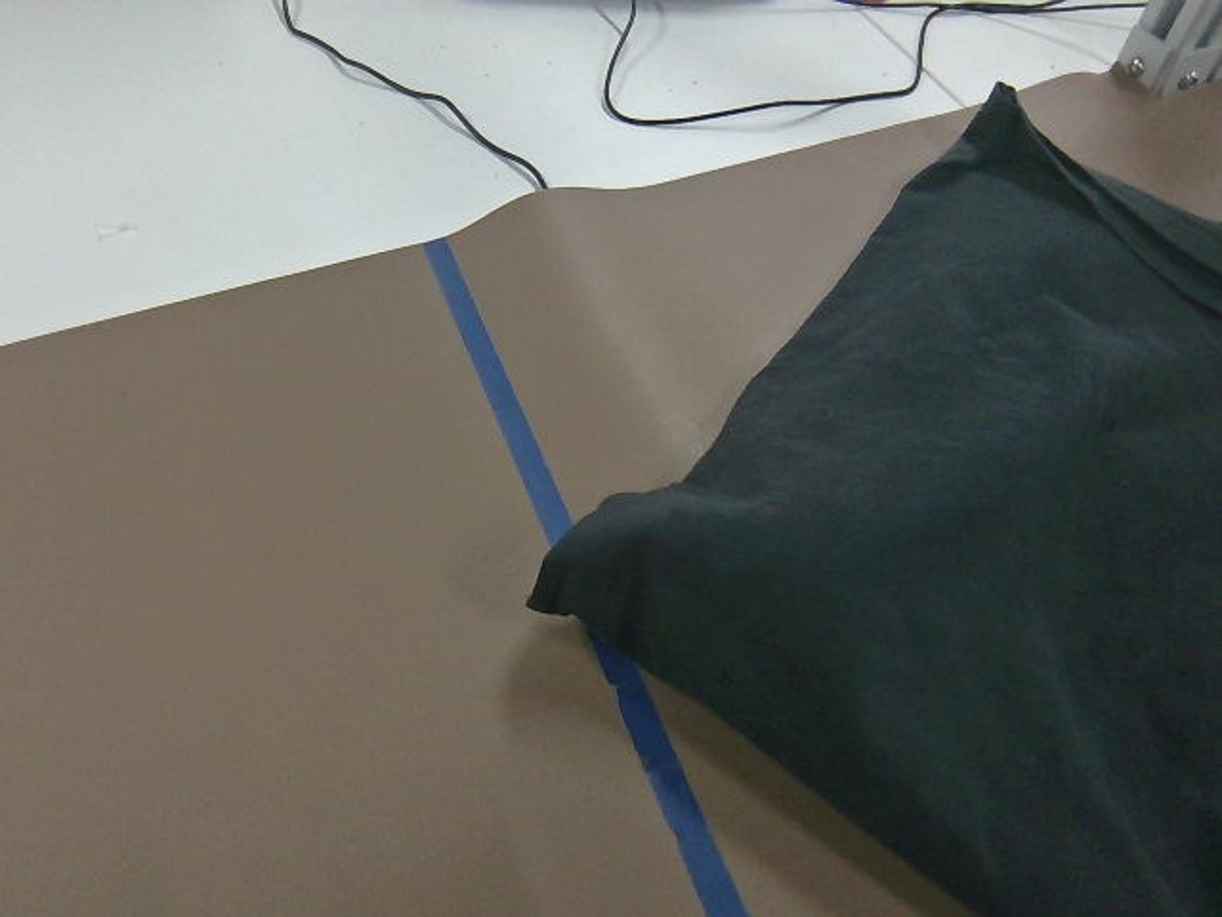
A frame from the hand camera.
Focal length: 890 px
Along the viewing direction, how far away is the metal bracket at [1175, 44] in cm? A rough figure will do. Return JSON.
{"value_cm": 43}
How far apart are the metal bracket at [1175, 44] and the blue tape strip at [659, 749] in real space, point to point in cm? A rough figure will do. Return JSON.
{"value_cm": 42}
